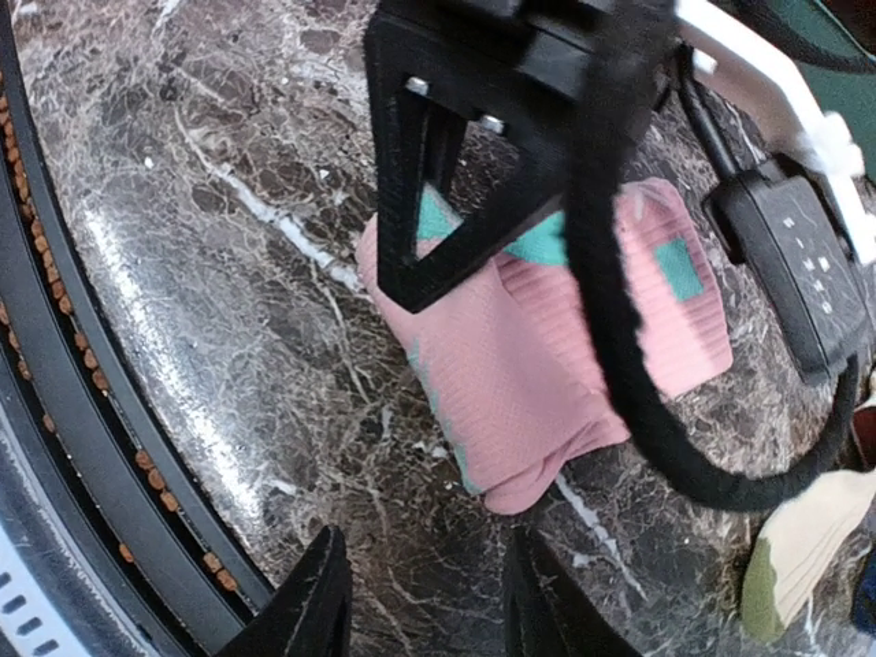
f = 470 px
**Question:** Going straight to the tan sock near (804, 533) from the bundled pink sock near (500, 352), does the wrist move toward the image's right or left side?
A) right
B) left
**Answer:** A) right

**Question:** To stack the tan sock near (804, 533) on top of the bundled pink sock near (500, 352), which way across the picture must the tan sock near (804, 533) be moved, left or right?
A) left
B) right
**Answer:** A) left

